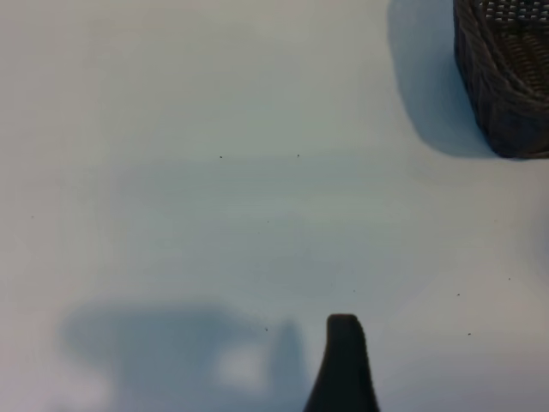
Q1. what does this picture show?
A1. a pale, nearly empty surface with part of a dark woven basket at the top right and a dark gripper tip at the bottom.

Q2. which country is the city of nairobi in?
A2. nairobi is in kenya.

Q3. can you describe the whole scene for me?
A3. a pale, mostly bare surface with a few tiny dark specks fills the view. part of a dark woven basket sits in the top right corner, and a dark gripper finger pokes in from the bottom. soft shadows fall across the surface near both.

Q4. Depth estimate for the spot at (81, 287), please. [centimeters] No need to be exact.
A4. 27

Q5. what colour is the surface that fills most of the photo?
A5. pale bluish white

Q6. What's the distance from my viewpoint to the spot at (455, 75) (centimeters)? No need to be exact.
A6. 35

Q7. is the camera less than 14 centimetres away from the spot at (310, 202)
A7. no

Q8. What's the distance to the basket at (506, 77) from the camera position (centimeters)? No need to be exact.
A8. 27

